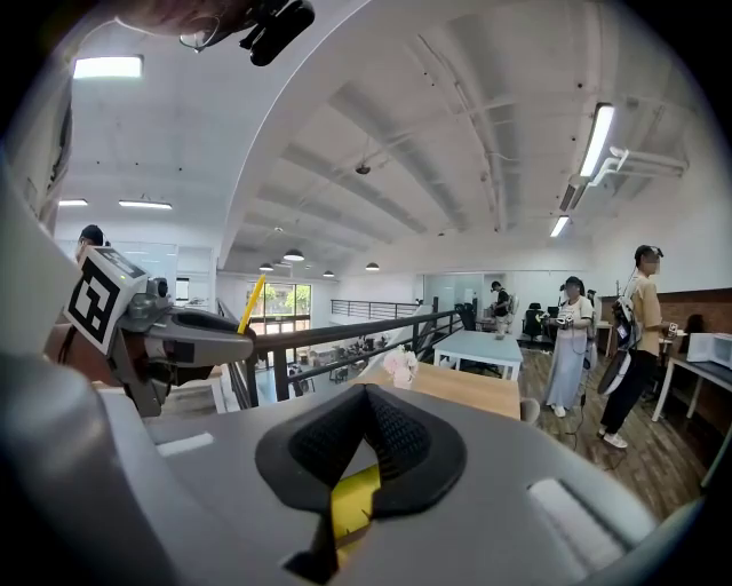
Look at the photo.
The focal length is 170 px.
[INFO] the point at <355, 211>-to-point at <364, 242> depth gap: 214 cm
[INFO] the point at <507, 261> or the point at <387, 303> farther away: The point at <387, 303>
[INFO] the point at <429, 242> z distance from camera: 584 cm
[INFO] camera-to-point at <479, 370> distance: 236 cm
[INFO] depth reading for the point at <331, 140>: 221 cm
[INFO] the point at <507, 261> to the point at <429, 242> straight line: 265 cm
